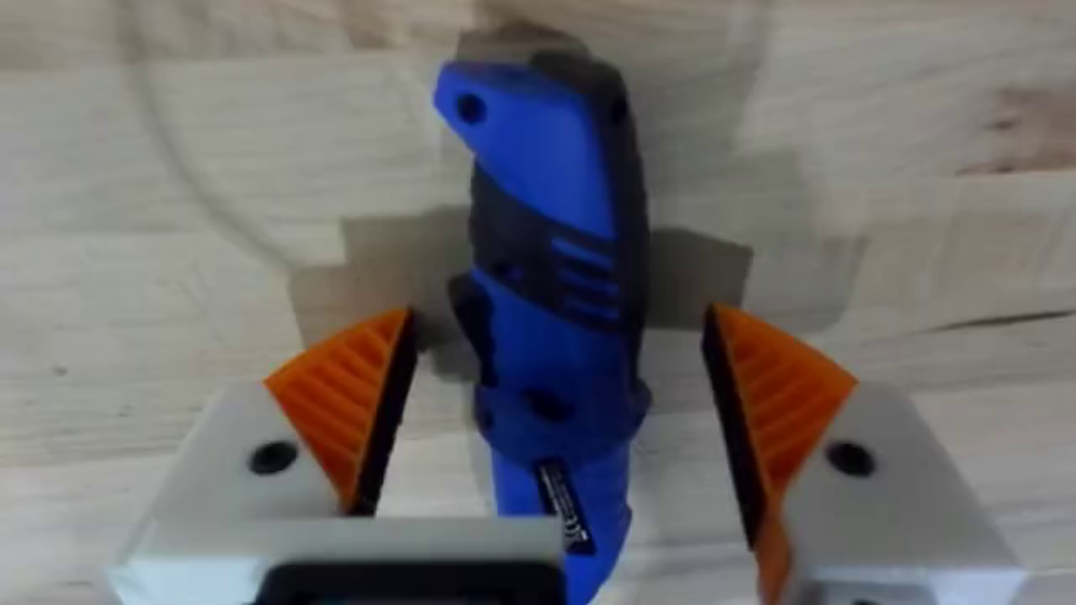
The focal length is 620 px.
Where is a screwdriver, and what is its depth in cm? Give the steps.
Pixel: (552, 320)
Endpoints: (458, 320), (648, 306)
Size in the image = √((648 − 458)² + (320 − 306)²) = 191 px
Physical size ≈ 5.2 cm
Distance = focal length × physical size ÷ size in the image = 620 × 5.2 ÷ 191 = 16.9 cm
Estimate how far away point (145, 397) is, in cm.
21.0
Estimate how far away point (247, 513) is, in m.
0.128
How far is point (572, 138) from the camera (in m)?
0.133
